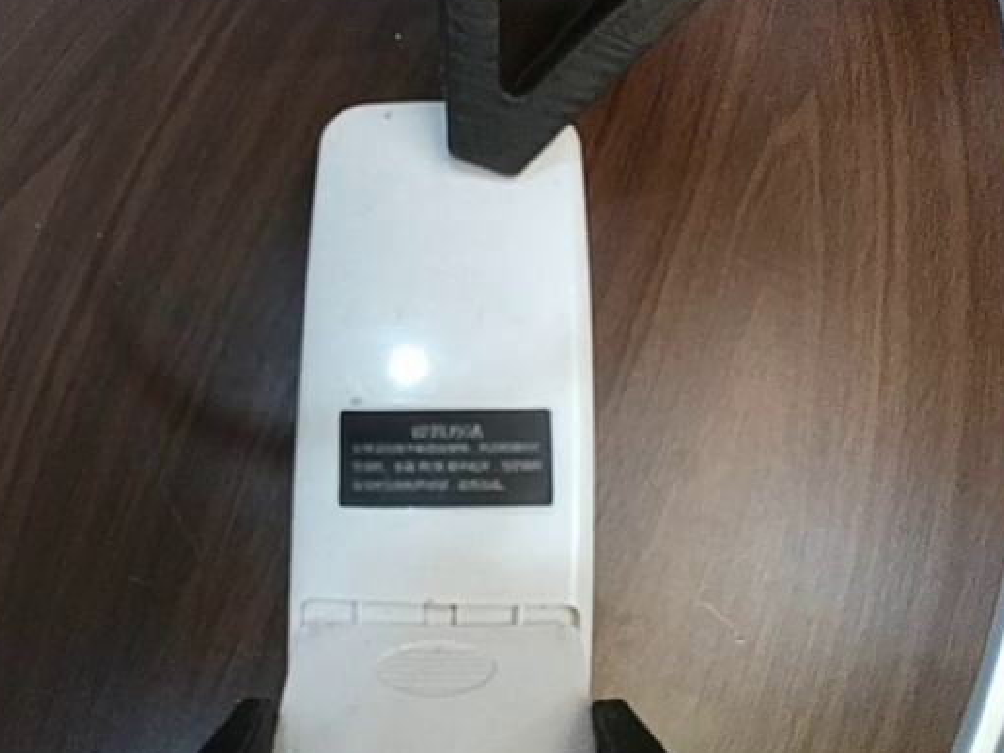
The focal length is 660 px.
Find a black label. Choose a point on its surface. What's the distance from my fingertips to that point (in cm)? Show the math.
Where the fingertips would meet: pixel (432, 734), depth ≈ 9.3 cm
Black label: pixel (401, 458), depth ≈ 11.2 cm
Ahead = object depth - fingertip depth = 11.2 - 9.3 = 1.9 cm
Right of the fingertips ≈ -0.5 cm
Down from the fingertips ≈ -4.2 cm
Total distance = √(ahead² + right² + down²) = √(1.9² + (-0.5)² + (-4.2)²) = 4.6 cm
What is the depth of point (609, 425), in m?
0.130
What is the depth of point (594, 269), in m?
0.138
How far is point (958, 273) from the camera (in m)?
0.133
